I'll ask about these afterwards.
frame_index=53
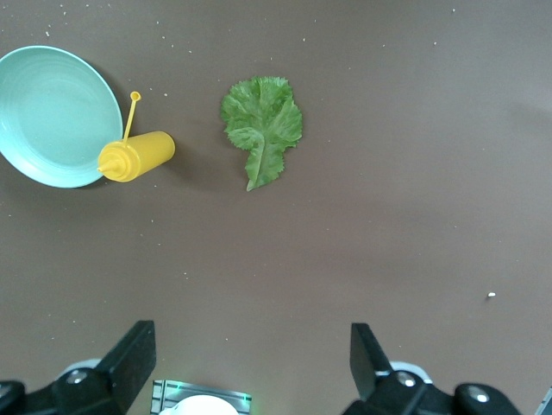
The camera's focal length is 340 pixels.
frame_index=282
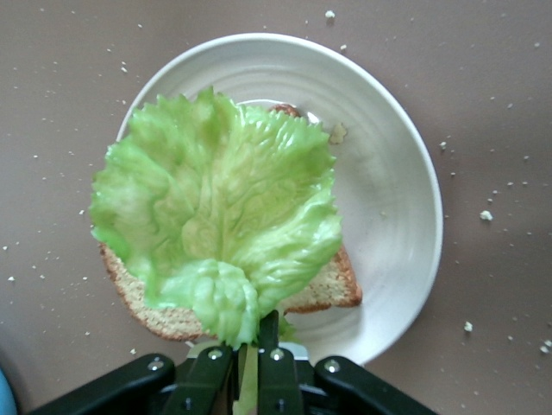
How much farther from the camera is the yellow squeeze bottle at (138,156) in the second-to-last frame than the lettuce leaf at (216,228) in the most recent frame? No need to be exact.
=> 9 inches
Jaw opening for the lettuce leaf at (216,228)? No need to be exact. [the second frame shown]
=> 4 inches
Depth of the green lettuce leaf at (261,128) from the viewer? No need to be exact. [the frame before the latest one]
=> 20 inches
